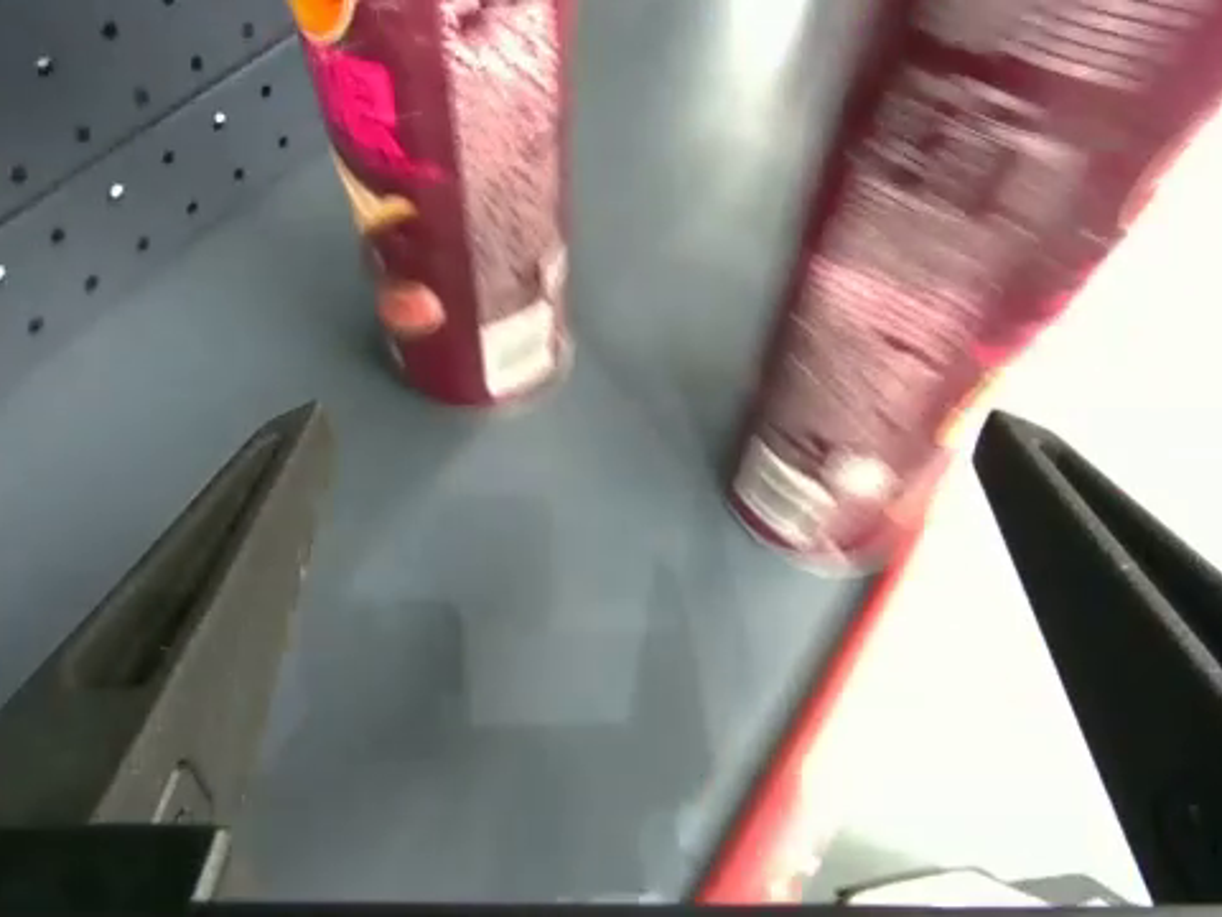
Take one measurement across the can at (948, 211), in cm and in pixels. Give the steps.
Real span ≈ 6.1 cm
Edges: (835, 128), (1067, 299)
Apparent span = √((1067 − 835)² + (299 − 128)²) = 288 px
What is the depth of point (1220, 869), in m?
0.077
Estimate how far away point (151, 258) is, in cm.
34.8
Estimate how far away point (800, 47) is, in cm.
43.7
